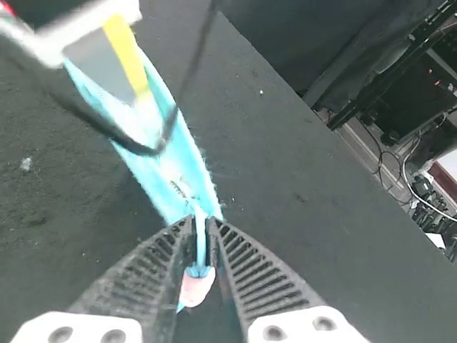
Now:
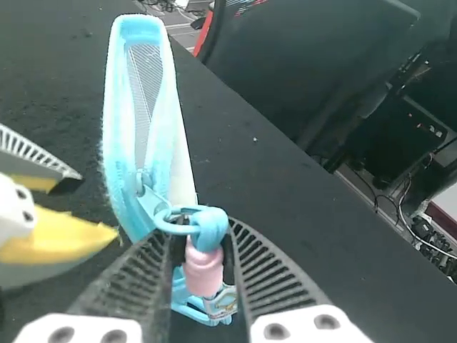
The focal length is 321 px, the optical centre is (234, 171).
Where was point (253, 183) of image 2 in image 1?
[256, 136]
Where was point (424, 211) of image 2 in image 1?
[427, 171]
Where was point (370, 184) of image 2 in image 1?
[378, 140]
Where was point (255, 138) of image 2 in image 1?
[261, 91]
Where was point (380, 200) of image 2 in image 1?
[386, 156]
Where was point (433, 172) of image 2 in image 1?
[443, 132]
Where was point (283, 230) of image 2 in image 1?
[279, 183]
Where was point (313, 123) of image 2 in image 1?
[325, 75]
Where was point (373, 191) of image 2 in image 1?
[379, 147]
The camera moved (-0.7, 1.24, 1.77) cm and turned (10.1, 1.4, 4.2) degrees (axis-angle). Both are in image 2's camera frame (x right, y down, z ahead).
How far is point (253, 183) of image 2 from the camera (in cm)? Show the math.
Match in image 1: (256, 136)
Lens distortion: small
With the camera's turn undone = (256, 136) rotated by (-10.1, -1.4, -4.2) degrees = (248, 191)
Shift in y = 191 − 183 = 8 px, too small to triangulate
Depth ≈ 40.5 cm
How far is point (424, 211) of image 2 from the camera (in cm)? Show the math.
Match in image 1: (427, 171)
Lens distortion: small
With the camera's turn undone = (427, 171) rotated by (-10.1, -1.4, -4.2) degrees = (420, 214)
Shift in x = 420 − 424 = -4 px, too small to triangulate
Depth ≈ 158.1 cm
